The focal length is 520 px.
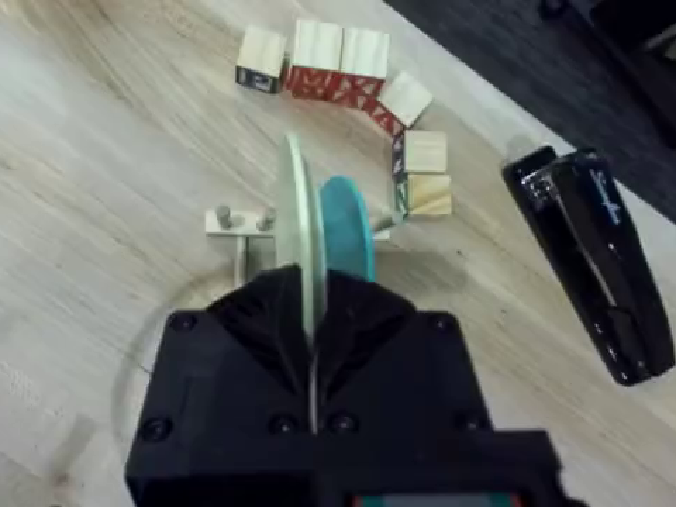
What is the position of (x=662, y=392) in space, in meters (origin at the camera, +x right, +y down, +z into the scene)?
(0.245, 0.105, 0.406)

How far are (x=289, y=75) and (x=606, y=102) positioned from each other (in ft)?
4.417

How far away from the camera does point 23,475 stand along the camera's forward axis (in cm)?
31.6

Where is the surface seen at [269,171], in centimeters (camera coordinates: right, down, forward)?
(-4.9, -5.9, 36.2)

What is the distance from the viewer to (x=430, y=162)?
0.353 metres

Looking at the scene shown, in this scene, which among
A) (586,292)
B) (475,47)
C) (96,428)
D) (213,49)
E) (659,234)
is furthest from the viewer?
(475,47)

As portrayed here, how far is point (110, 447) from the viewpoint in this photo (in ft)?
1.075

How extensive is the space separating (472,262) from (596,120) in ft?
4.035

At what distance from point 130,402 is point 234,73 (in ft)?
0.777

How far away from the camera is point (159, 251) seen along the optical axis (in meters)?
0.343

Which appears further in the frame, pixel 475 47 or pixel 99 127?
pixel 475 47

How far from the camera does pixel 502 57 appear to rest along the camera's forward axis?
53.81 inches

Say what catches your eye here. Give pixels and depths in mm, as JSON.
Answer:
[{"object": "black stapler", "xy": [596, 268], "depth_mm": 365}, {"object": "darker teal plate", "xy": [347, 231], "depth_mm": 273}]

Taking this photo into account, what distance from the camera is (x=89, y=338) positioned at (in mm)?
330

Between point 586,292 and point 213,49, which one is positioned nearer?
point 213,49

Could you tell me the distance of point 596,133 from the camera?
1.403 m

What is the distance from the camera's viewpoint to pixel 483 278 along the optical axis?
386 mm

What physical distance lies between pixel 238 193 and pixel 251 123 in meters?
0.052
